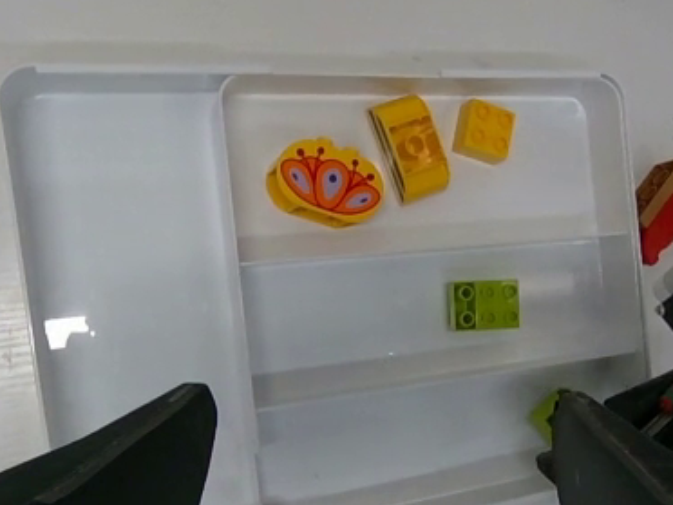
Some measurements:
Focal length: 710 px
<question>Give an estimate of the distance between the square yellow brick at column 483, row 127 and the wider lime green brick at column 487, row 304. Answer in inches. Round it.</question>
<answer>Estimated: 4 inches.</answer>
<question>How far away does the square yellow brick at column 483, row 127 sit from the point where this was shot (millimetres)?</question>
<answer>It's about 451 millimetres away.</answer>
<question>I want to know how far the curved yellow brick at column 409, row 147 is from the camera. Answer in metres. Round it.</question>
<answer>About 0.44 metres from the camera.</answer>
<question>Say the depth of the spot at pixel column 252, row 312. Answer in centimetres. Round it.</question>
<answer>Close to 42 centimetres.</answer>
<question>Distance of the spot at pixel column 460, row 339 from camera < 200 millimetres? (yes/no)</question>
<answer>No</answer>
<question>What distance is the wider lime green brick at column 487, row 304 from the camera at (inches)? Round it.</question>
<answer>The camera is 17 inches from the wider lime green brick at column 487, row 304.</answer>
